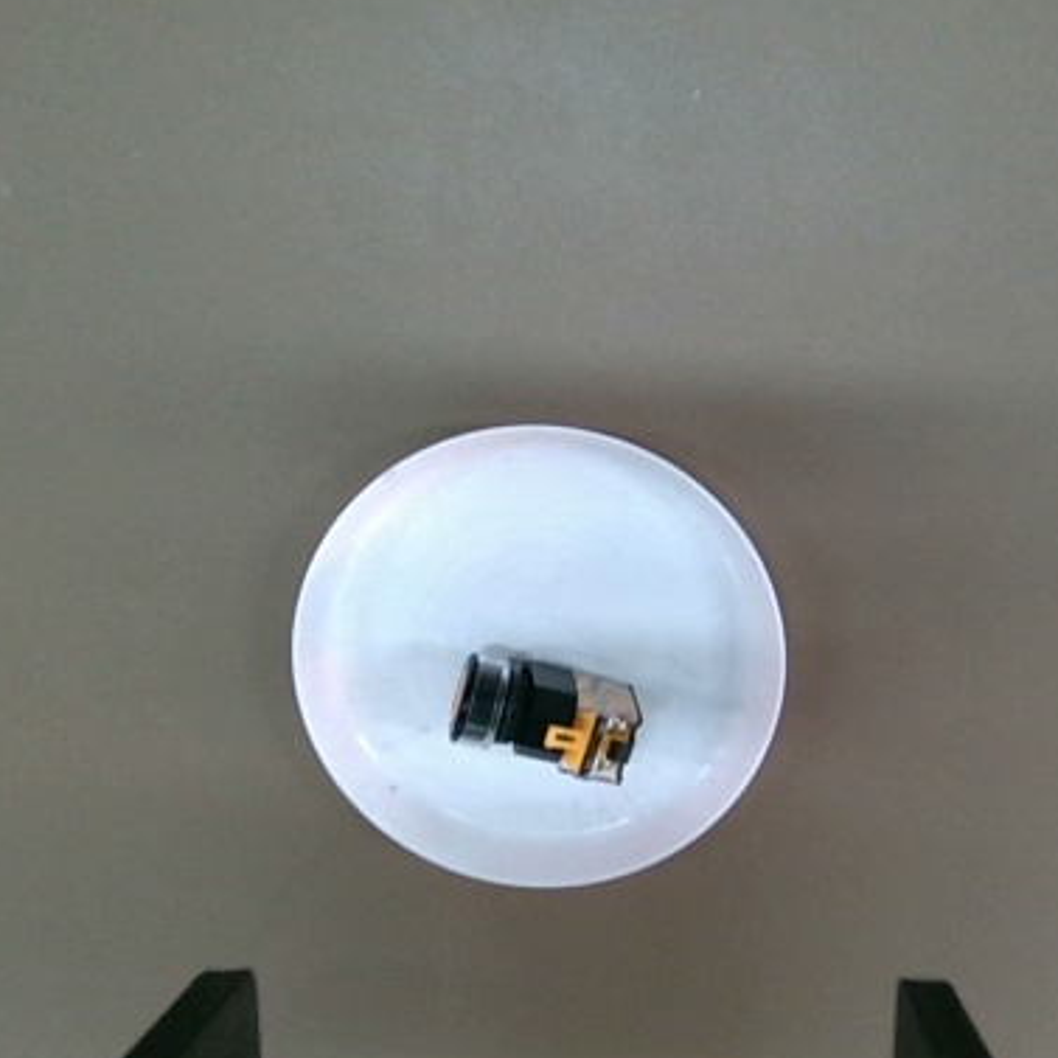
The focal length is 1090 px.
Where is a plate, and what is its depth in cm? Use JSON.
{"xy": [568, 548], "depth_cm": 41.4}
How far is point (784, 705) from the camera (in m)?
0.437
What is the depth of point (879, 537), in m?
0.416
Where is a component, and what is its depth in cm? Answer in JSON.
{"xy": [568, 717], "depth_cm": 39.6}
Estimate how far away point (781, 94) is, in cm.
36.9
